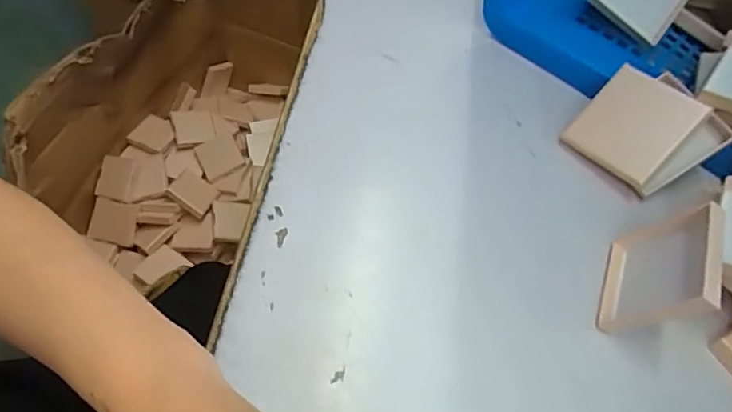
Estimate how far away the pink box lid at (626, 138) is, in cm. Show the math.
Opposite edges: (666, 84), (602, 169)
True size ~ 8.3 cm
Size in the image = sqrt((666 - 602)**2 + (169 - 84)**2) = 106 px
Focal length ~ 520 px
Distance from the camera = focal length * true size / size in the image = 520 * 8.3 / 106 = 40.7 cm
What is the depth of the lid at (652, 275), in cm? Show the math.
Opposite edges: (716, 202), (600, 330)
True size ~ 11.3 cm
Size in the image = sqrt((716 - 600)**2 + (330 - 202)**2) = 173 px
Distance from the camera = focal length * true size / size in the image = 520 * 11.3 / 173 = 34.0 cm
